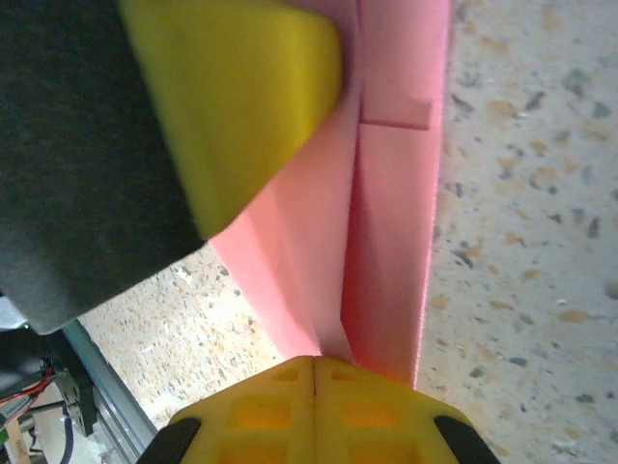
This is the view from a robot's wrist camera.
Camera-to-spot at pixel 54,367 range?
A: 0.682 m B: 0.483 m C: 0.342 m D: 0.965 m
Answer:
C
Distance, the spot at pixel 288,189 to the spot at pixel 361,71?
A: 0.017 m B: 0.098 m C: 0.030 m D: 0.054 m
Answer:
C
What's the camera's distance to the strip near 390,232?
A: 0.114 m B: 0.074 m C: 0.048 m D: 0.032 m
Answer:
B
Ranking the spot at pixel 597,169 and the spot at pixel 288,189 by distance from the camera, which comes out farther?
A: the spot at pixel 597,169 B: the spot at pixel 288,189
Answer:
B
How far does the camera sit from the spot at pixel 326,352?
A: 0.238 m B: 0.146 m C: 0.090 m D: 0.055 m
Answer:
C
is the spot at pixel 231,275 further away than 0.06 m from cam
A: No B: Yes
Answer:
B
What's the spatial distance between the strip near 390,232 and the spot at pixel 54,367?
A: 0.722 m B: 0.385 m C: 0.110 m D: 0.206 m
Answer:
B
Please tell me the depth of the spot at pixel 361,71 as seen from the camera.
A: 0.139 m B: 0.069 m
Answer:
B
